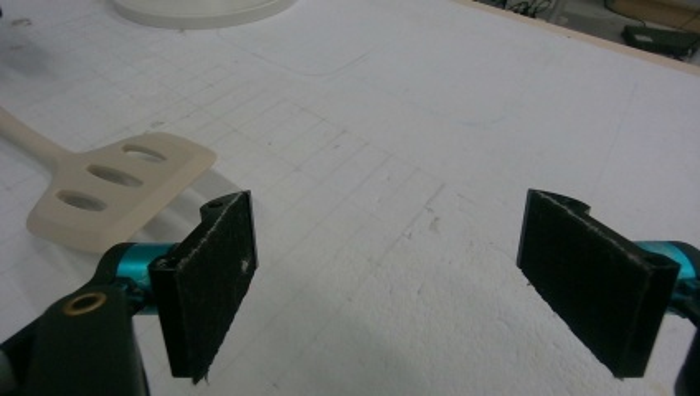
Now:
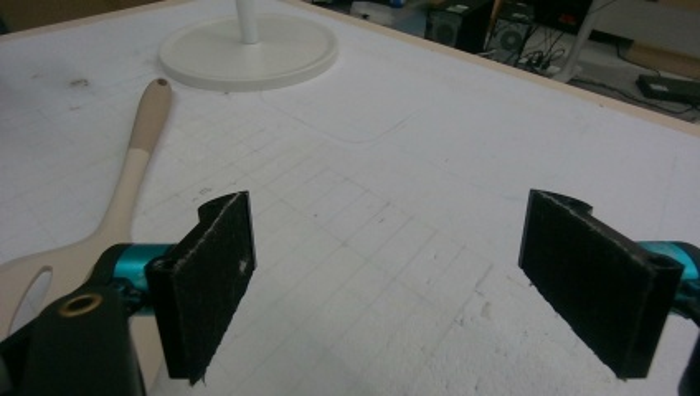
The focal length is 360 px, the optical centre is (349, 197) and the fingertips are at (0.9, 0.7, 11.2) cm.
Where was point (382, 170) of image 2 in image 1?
[340, 101]
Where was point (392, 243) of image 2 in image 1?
[345, 167]
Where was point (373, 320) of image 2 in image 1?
[322, 235]
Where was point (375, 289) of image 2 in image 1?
[326, 208]
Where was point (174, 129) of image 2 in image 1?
[125, 67]
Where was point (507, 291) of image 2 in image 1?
[457, 207]
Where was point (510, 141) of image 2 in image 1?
[473, 71]
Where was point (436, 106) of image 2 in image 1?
[401, 40]
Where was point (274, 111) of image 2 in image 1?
[232, 47]
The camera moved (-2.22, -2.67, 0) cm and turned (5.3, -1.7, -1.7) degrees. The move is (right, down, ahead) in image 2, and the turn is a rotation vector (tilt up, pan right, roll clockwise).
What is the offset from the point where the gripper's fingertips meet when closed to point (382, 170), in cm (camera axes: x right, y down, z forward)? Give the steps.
In image 1: (340, 101)
Lens distortion: small
Without the rotation = (340, 101) rotated by (-5.3, 1.7, 1.7) degrees = (353, 136)
Shift in y = 136 - 170 = -34 px
Pixels from centre = 136 - 197 = -61 px
Depth = (focal length * move down - pixels from centre * move ahead) / shift = (360 * (-2.67) - (-61) * 0) / (-34) = (-961.2 - 0) / (-34) = -961.2 / (-34) = 28.3 cm
Right of the camera = (x - centre x) * depth / focal length = (382 - 349) * 28.3 / 360 = 2.6 cm
Down from the camera = (y - centre y) * depth / focal length = (170 - 197) * 28.3 / 360 = -2.1 cm
From the fingertips = (right, down, depth) - fingertips = (2.6, -2.1, 28.3) - (0.9, 0.7, 11.2) = (1.7, -2.8, 17.1) cm
Would closing now pinch that exact spot? no
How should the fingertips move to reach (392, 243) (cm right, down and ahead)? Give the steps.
In image 1: (345, 167)
Lens distortion: small
Without the rotation = (345, 167) rotated by (-5.3, 1.7, 1.7) degrees = (356, 200)
Shift in y = 200 - 243 = -43 px
Pixels from centre = 200 - 197 = 3 px
Depth = (focal length * move down - pixels from centre * move ahead) / shift = (360 * (-2.67) - 3 * 0) / (-43) = (-961.2 - 0) / (-43) = -961.2 / (-43) = 22.4 cm
Right of the camera = (x - centre x) * depth / focal length = (392 - 349) * 22.4 / 360 = 2.7 cm
Down from the camera = (y - centre y) * depth / focal length = (243 - 197) * 22.4 / 360 = 2.9 cm
From the fingertips = (right, down, depth) - fingertips = (2.7, 2.9, 22.4) - (0.9, 0.7, 11.2) = (1.8, 2.2, 11.2) cm
Would closing now pinch that exact spot? no
